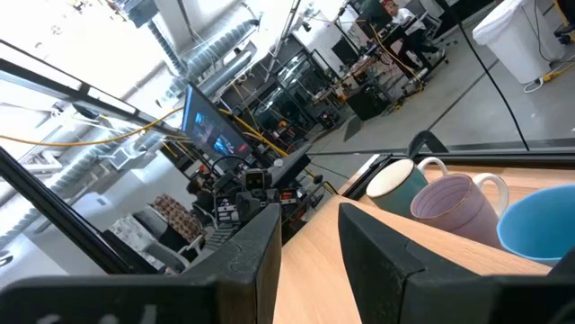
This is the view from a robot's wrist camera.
1. After exchanging the two side halves of this picture, would the left half contain the blue mug located at (535, 226)?
yes
2. If the robot kept only the left half of the image, would the handle located at (483, 176) still be visible?
no
